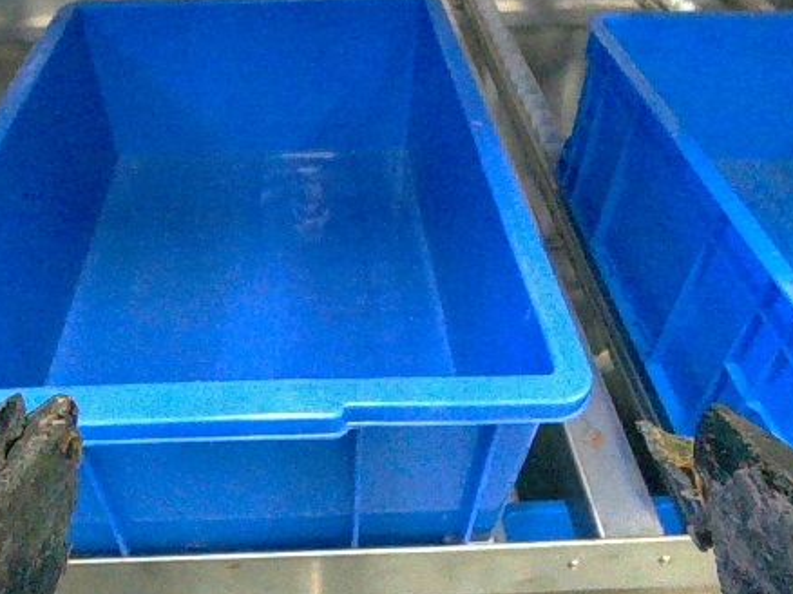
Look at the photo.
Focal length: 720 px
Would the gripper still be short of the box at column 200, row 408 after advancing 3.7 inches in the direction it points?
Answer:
yes
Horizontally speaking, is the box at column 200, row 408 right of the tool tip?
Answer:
no
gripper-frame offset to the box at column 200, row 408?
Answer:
left: 2.5 inches, down: 5.6 inches, forward: 6.4 inches
